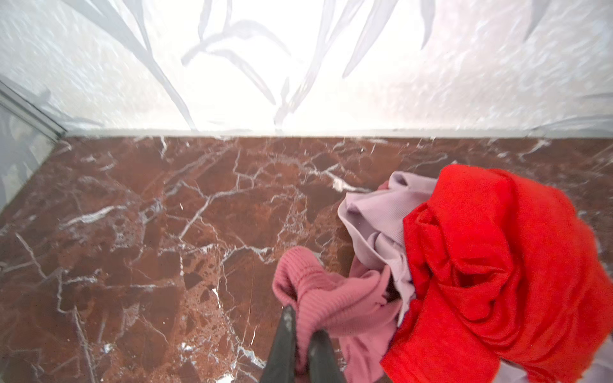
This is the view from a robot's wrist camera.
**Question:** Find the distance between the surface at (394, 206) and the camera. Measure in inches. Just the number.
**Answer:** 11.7

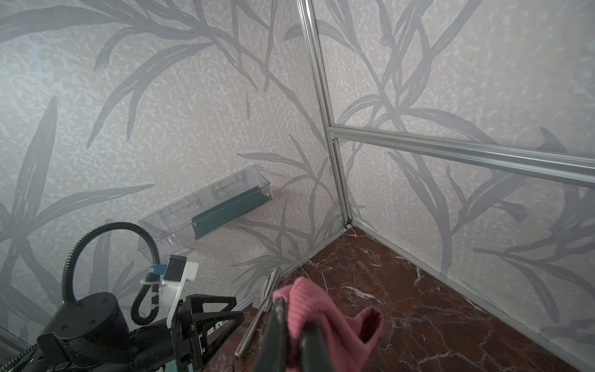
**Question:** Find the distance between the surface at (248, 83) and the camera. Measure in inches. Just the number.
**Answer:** 24.0

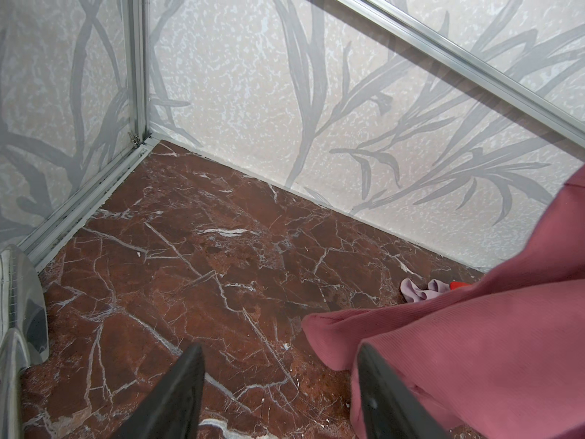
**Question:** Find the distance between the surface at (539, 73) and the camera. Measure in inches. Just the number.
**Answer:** 18.6

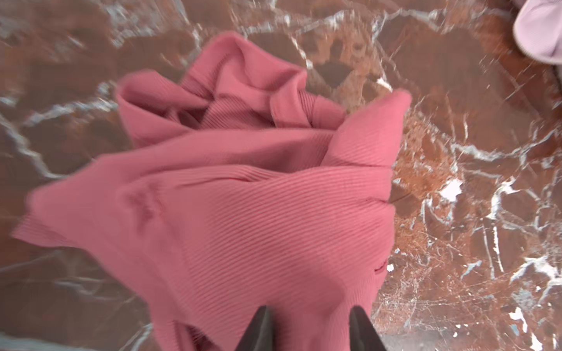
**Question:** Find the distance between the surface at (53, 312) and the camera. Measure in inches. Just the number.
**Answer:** 6.9

